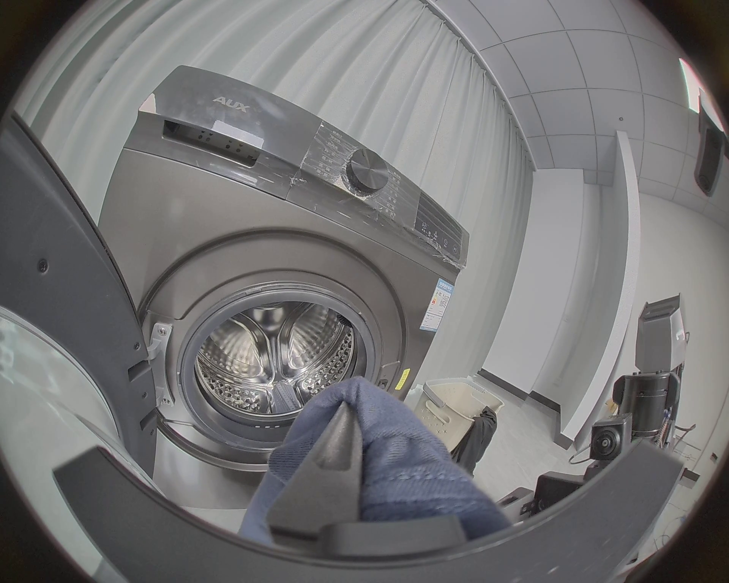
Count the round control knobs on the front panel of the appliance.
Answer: There is one round control knob on the panel.
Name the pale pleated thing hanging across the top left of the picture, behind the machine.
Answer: It is a pale curtain.
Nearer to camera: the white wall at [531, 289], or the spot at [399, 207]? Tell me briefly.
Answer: The spot at [399, 207].
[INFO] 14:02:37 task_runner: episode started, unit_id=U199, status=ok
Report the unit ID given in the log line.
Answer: The unit ID is U199.
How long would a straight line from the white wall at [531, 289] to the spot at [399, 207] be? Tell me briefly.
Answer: Roughly 2486 mm in a straight line.
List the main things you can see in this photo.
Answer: There is a front-loading washing machine with its door open, a piece of blue fabric held by a gripper, a laundry basket, a pale curtain and some robotic equipment.
